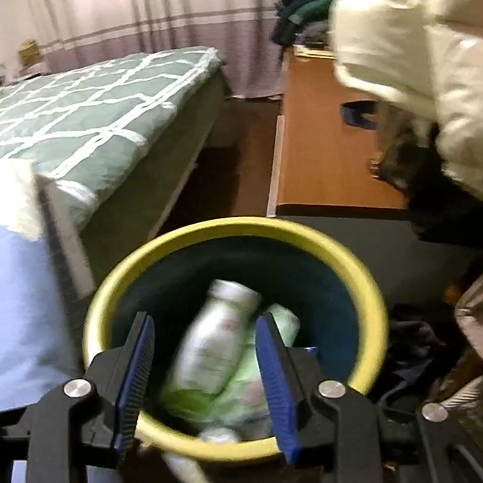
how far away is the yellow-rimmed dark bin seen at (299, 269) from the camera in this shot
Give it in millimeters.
Approx. 345 millimeters.
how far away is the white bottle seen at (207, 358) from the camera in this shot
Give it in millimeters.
Approx. 339 millimeters.
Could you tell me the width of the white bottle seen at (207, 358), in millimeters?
Approx. 63 millimeters.
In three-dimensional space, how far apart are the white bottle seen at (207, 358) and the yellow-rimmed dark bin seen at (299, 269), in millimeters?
Approx. 130 millimeters.
